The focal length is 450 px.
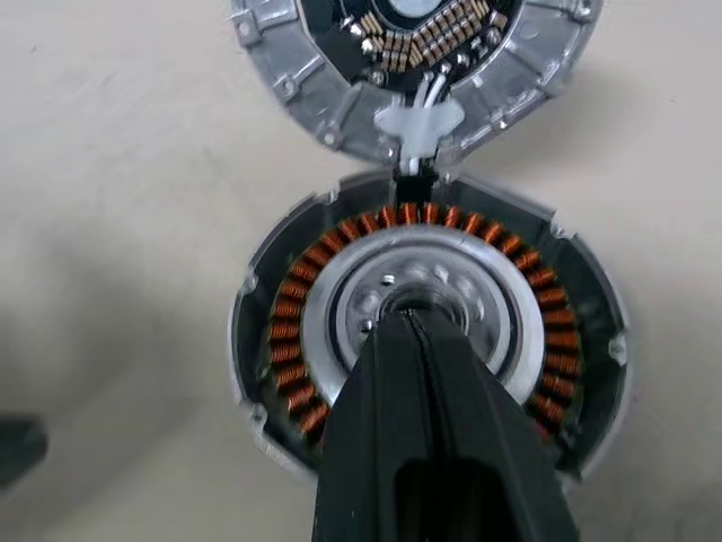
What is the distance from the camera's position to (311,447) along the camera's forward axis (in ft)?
0.327

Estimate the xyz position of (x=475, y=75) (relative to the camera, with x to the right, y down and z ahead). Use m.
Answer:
(0.032, -0.054, 0.121)

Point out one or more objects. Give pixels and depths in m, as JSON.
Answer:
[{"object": "motor housing", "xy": [340, 306], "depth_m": 0.115}]

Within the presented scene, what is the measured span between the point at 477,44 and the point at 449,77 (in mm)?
11

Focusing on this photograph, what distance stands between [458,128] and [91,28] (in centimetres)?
21.1

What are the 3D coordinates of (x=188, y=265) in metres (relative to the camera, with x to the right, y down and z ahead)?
(-0.057, -0.002, 0.151)

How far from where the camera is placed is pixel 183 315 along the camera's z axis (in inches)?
5.59

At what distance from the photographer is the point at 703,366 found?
127 mm

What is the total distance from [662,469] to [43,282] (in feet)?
0.639

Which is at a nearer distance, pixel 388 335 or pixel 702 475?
pixel 388 335

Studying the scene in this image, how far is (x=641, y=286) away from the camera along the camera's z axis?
0.140 m

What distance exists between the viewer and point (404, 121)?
0.124 meters

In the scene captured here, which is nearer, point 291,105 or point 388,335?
point 388,335

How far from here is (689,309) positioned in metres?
0.135

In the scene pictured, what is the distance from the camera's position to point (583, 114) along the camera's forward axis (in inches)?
6.94

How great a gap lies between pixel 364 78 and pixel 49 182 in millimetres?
135

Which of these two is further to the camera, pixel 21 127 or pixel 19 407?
pixel 21 127

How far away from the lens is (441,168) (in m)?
0.130
